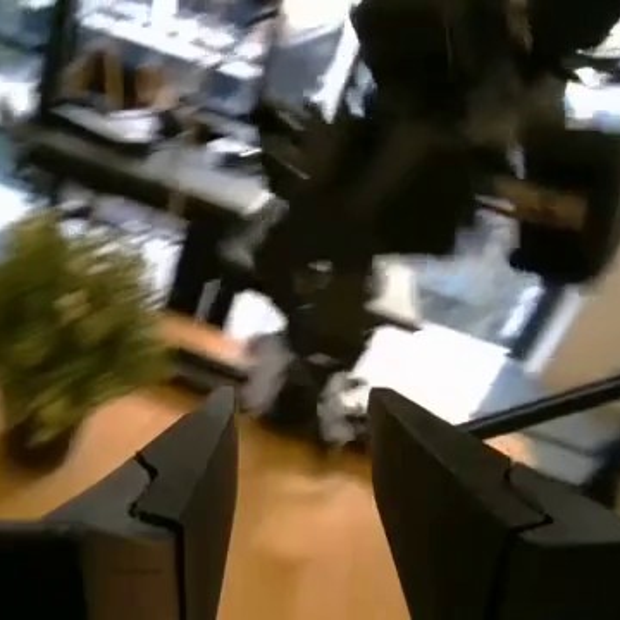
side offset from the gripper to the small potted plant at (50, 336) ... 14.4 cm left
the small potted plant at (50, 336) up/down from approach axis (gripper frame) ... 9.2 cm down
